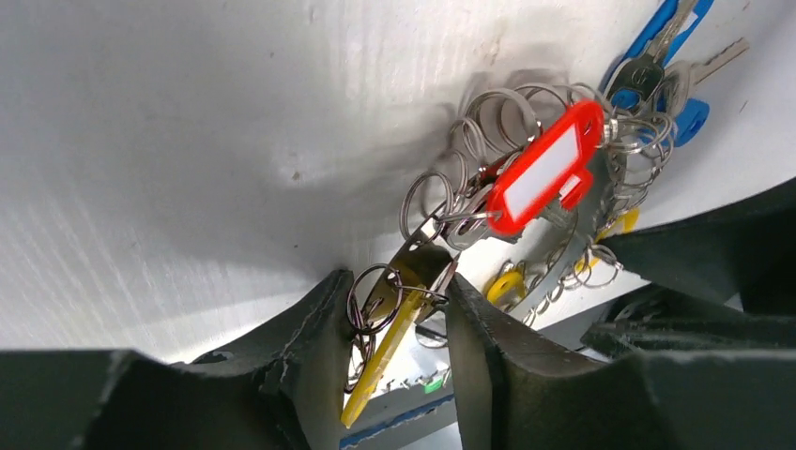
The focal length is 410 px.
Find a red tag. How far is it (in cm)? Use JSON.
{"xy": [548, 172], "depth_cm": 12.9}
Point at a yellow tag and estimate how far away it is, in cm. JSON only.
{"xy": [413, 302], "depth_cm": 13.8}
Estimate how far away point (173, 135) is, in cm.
9.7
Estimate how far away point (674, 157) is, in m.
0.229
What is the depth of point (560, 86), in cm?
14.0
